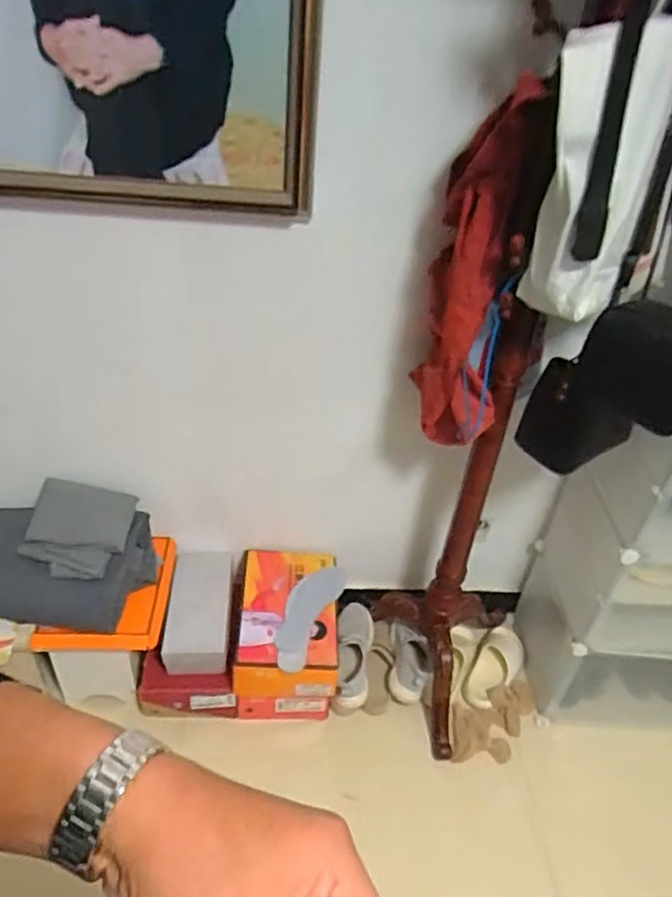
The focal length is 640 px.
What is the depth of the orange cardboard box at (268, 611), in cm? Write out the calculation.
Edge pixels: (284, 550), (284, 698)
Physical size ≈ 35.3 cm
Size in pixels = 698 − 550 = 148 px
Distance = focal length × physical size ÷ size in pixels = 640 × 35.3 ÷ 148 = 152.6 cm
